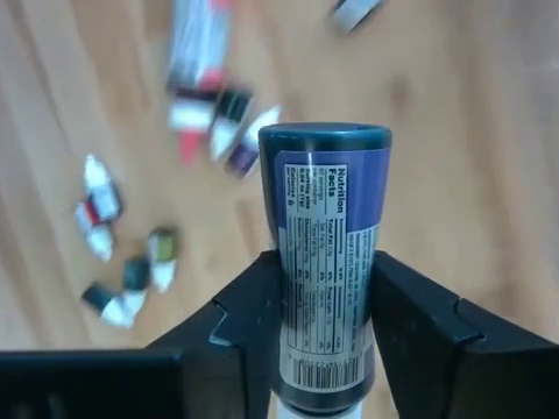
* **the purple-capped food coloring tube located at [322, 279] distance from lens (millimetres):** 89
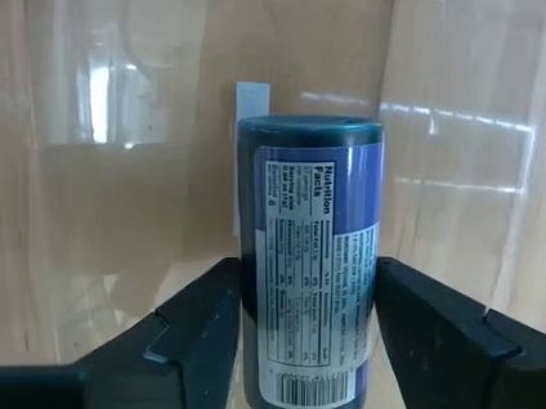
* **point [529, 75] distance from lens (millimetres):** 126
